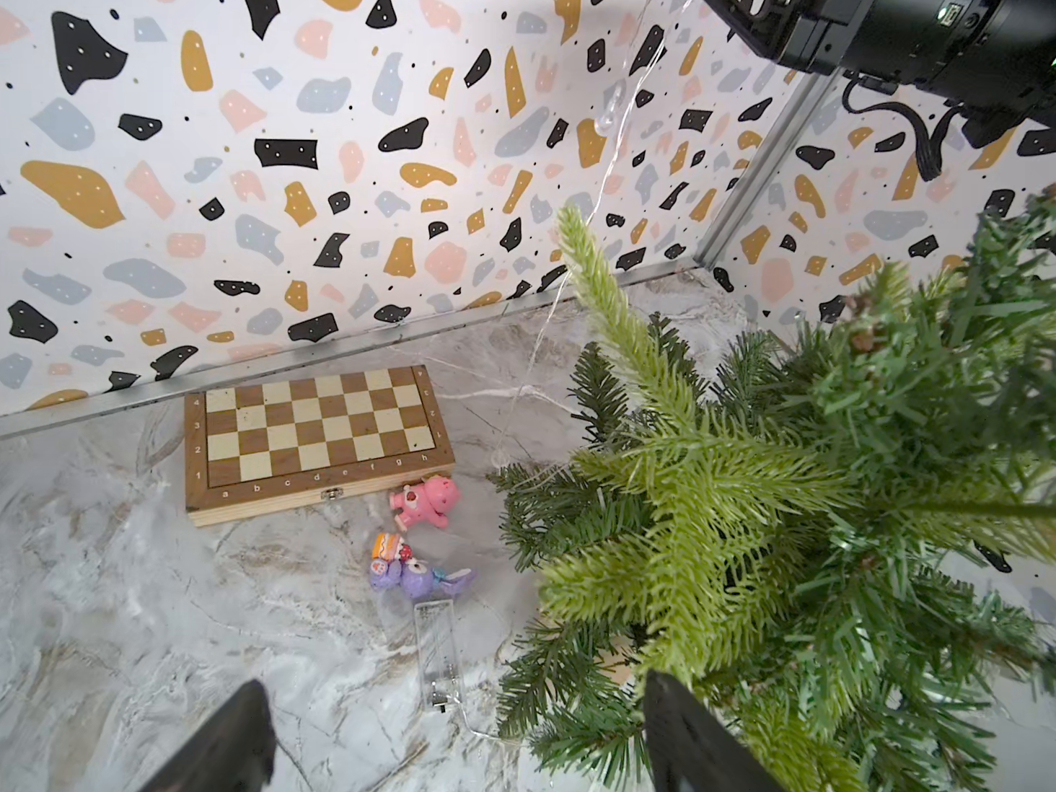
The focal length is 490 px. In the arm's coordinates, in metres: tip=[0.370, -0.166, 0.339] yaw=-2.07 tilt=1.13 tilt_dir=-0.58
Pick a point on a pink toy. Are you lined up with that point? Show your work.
Pink toy: at (424, 500)
Going straight down, the gripper lands at: (385, 790)
Offset right in the picture ≈ 0.016 m
Offset up in the picture ≈ 0.206 m
Picture right, in the arm's axes = (cos(yaw), sin(yaw)) = (cos(-2.07), sin(-2.07)) = (-0.479, -0.878)
Picture up, in the arm's axes = (-sin(yaw), cos(yaw)) = (0.878, -0.479)
Move = offset right * picture right + offset up * picture up = 0.016 * (-0.479, -0.878) + 0.206 * (0.878, -0.479) = (0.173, -0.113) m
Target = tip + move = (0.370, -0.166) + (0.173, -0.113) = (0.543, -0.279) m
Length of the move = sqrt(0.173^2 + (-0.113)^2) = 0.207 m
Lined up (within 0.02 m)? 0.207 >= 0.02, so no
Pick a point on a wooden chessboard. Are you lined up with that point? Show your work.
Wooden chessboard: at (294, 443)
Going straight down, the gripper lands at: (385, 790)
Offset right in the picture ≈ -0.109 m
Offset up in the picture ≈ 0.246 m
Picture right, in the arm's axes = (cos(yaw), sin(yaw)) = (cos(-2.07), sin(-2.07)) = (-0.479, -0.878)
Picture up, in the arm's axes = (-sin(yaw), cos(yaw)) = (0.878, -0.479)
Move = offset right * picture right + offset up * picture up = -0.109 * (-0.479, -0.878) + 0.246 * (0.878, -0.479) = (0.268, -0.022) m
Target = tip + move = (0.370, -0.166) + (0.268, -0.022) = (0.638, -0.188) m
Length of the move = sqrt(0.268^2 + (-0.022)^2) = 0.269 m
Lined up (within 0.02 m)? 0.269 >= 0.02, so no
